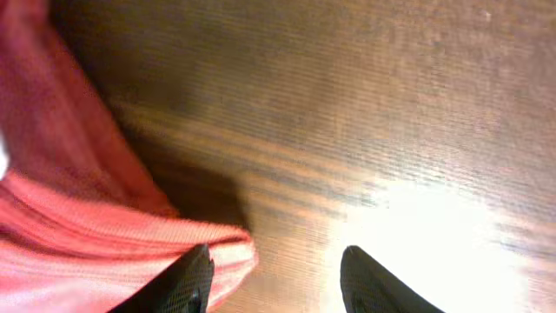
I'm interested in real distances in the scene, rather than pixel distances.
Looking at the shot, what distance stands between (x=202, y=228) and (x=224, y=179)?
0.089 ft

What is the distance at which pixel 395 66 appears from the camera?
0.386 feet

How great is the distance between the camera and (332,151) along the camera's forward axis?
0.134 m

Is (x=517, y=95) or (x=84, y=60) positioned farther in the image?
(x=84, y=60)

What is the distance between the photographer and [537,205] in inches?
4.97

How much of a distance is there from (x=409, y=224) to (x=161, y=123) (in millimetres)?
134

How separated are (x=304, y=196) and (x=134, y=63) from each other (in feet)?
0.348

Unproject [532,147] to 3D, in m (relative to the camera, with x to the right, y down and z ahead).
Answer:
(0.110, -0.003, 0.119)

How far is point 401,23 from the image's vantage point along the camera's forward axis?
0.368ft

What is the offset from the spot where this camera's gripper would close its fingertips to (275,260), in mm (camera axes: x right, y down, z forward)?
(0, 24, 64)

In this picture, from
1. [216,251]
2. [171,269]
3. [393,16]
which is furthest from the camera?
[216,251]

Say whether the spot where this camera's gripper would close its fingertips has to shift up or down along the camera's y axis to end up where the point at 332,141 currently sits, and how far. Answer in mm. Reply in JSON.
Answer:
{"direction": "up", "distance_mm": 42}

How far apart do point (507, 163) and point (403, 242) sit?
5.8 centimetres

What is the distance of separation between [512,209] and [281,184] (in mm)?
108

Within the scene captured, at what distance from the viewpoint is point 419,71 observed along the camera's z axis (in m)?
0.117

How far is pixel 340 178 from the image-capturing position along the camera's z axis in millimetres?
137

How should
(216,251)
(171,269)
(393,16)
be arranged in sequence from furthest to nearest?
1. (216,251)
2. (393,16)
3. (171,269)

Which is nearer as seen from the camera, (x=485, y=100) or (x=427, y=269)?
(x=485, y=100)

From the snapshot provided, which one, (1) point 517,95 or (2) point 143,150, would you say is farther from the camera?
(2) point 143,150

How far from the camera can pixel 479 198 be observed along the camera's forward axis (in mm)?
129

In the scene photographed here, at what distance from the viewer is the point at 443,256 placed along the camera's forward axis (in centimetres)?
14.2

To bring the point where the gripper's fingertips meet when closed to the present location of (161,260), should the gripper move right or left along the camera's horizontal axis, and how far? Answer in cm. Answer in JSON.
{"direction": "left", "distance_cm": 5.3}

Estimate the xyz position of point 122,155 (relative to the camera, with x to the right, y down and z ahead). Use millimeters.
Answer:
(-76, 0, 141)

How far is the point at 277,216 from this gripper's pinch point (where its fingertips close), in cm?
5.5

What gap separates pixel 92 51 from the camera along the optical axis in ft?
0.449

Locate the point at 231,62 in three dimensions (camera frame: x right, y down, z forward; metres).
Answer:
(-0.020, -0.042, 0.128)
